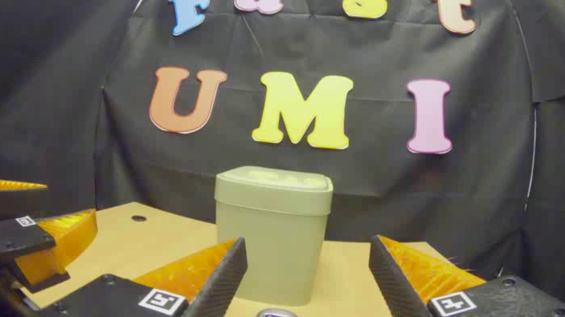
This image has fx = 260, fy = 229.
Which is further off, the spot at pixel (372,168) or the bin at (273,233)?
Answer:
spot at pixel (372,168)
What is the depth value of the spot at pixel (256,209) in inches? Digits only.
Answer:
16.7
Estimate how far the bin at (273,233) lies from the spot at pixel (283,26) in the physical scene. Give it in inches. Digits only.
Answer:
36.7
